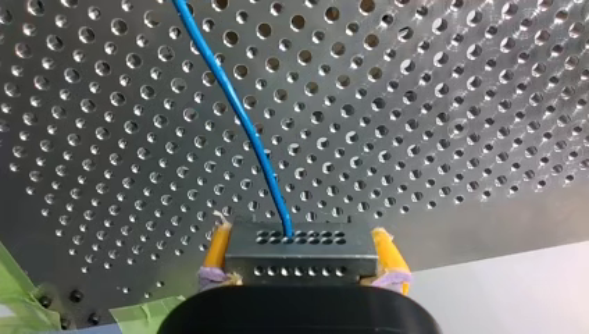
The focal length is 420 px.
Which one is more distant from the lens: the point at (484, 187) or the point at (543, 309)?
the point at (543, 309)
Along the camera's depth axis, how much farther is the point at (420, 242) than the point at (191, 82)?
approx. 78 millimeters
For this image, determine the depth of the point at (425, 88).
approx. 262 millimeters
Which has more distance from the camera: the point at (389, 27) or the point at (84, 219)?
the point at (84, 219)
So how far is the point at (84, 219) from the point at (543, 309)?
approx. 401 millimeters
